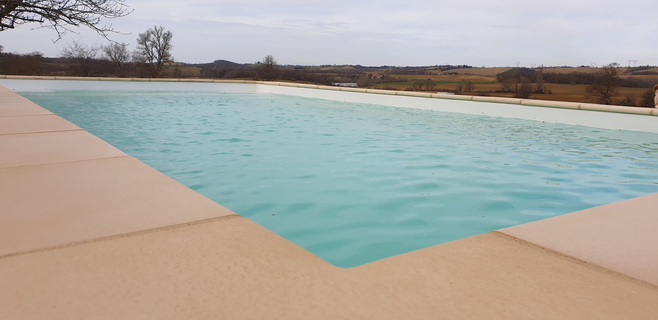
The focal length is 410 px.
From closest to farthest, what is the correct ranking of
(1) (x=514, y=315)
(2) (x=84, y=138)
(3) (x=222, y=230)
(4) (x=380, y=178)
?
(1) (x=514, y=315), (3) (x=222, y=230), (2) (x=84, y=138), (4) (x=380, y=178)

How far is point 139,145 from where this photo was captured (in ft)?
14.6

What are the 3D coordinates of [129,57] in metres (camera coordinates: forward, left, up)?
(23.30, 11.35, 5.85)

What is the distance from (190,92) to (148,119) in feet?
23.6

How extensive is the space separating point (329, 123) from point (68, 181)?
4812mm

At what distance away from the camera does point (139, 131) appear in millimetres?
5379

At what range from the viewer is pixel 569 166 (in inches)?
146

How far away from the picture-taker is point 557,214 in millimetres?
2562

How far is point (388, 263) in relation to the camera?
1034 millimetres

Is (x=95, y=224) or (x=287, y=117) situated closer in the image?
(x=95, y=224)

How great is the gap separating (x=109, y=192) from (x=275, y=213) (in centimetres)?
109

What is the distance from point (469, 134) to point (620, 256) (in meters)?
4.57

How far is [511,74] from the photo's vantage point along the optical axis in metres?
11.2

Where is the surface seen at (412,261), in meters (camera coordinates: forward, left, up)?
(1.04, -0.21, -0.26)

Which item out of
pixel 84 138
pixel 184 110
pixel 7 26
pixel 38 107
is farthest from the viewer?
pixel 184 110

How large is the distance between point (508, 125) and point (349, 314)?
6380 millimetres

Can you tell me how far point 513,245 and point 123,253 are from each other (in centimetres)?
105

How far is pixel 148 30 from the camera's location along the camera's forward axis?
24172 mm

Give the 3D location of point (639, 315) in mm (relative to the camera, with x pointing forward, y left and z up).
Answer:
(795, -603, -302)

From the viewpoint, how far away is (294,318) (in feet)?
2.51

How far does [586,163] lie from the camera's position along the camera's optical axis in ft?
12.8

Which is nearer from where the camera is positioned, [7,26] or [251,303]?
[251,303]

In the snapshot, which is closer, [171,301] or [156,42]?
[171,301]
